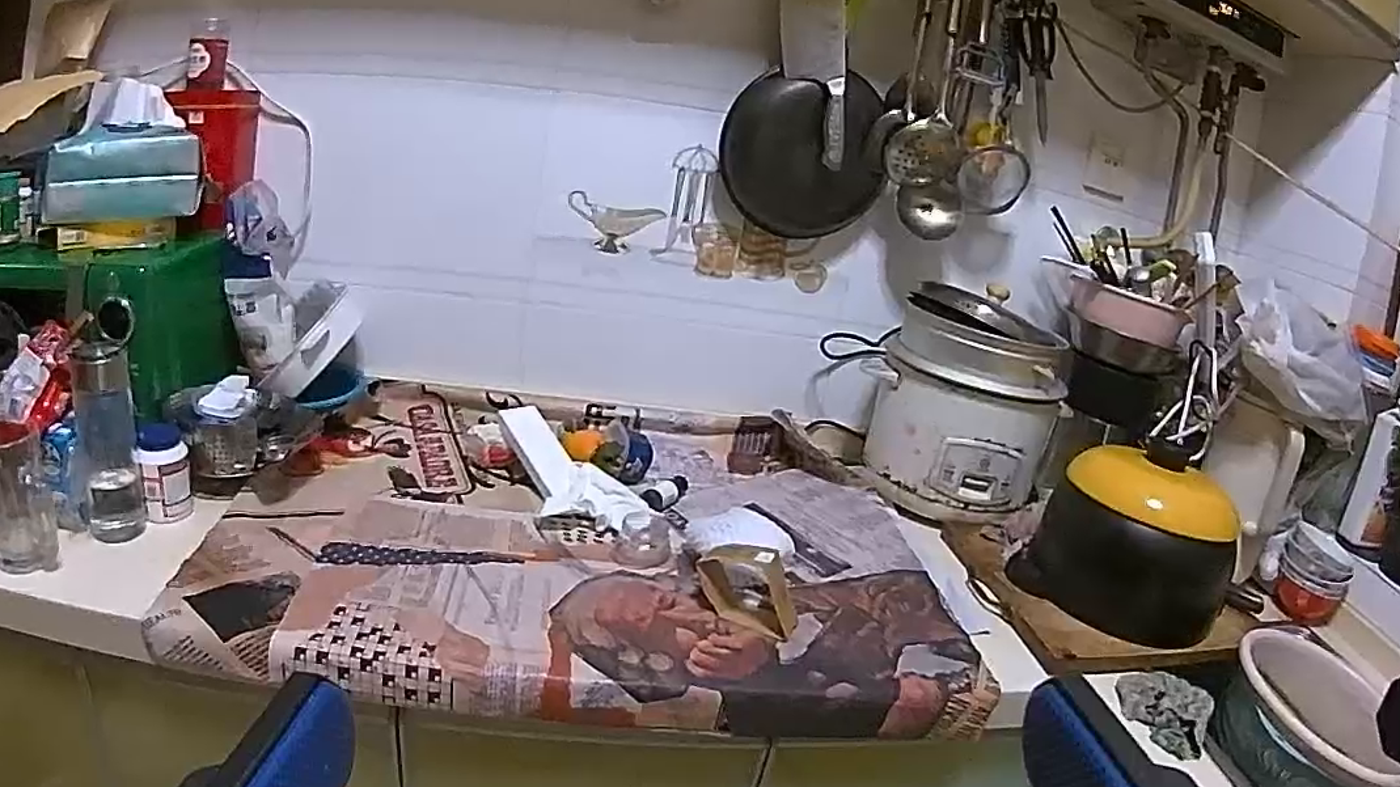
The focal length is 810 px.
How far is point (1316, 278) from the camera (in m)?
0.973
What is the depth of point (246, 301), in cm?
84.7
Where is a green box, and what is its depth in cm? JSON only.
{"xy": [180, 345], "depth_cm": 77.9}
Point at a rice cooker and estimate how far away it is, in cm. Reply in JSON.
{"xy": [973, 386], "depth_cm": 92.5}
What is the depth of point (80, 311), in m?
0.666
